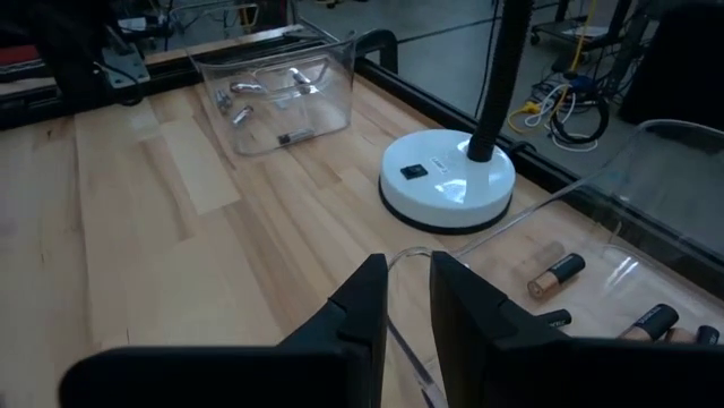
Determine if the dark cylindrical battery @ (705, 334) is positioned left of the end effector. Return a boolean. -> False
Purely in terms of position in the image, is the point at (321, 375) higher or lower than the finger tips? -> Lower
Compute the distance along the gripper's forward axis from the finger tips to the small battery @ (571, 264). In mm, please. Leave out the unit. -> 142
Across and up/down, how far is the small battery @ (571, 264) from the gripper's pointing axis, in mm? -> right: 142 / down: 80
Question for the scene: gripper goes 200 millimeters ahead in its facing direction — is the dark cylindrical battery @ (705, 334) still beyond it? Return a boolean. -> False
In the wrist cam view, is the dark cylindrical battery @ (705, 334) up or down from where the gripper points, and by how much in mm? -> down: 101
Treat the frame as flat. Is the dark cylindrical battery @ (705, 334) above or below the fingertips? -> Below
